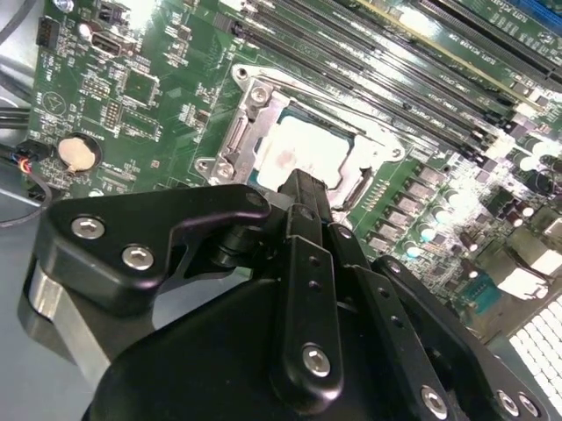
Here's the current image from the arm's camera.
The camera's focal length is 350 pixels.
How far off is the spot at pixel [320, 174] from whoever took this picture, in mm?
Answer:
196 mm.
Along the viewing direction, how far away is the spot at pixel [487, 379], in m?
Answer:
0.082 m.
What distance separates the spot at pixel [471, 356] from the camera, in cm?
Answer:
8.9 cm.
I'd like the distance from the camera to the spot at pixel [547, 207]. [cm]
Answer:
20.9 cm.
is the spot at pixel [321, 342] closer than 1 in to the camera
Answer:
No.
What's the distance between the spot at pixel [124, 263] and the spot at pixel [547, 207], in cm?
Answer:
24.0 cm.
